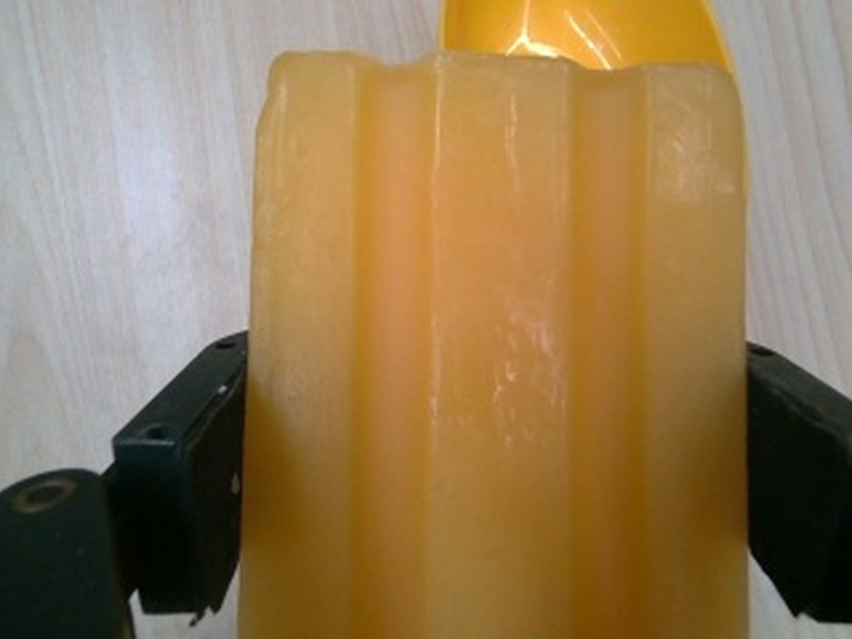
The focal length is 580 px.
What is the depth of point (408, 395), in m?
0.075
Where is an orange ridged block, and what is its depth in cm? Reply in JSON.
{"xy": [493, 485], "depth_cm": 7.4}
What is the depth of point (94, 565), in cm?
5.2
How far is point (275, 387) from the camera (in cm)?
7.7
